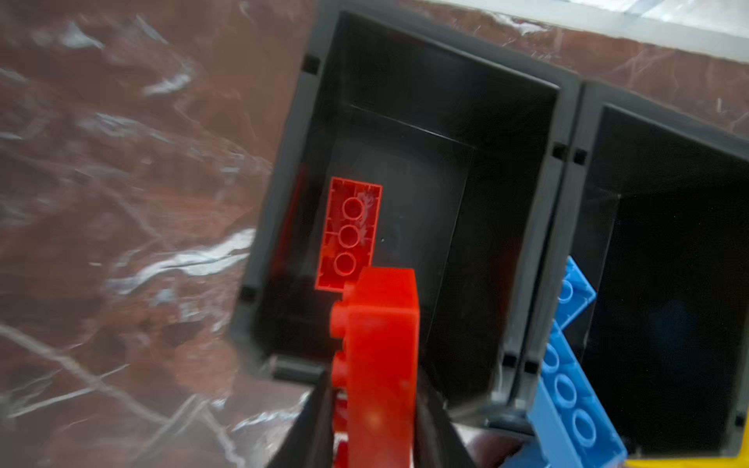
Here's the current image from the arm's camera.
Is the small red plastic brick located at [352, 211] more than 7 cm in width?
no
So how far away from us is the small red plastic brick located at [352, 211] in this picture (cm)?
Around 16.1 cm.
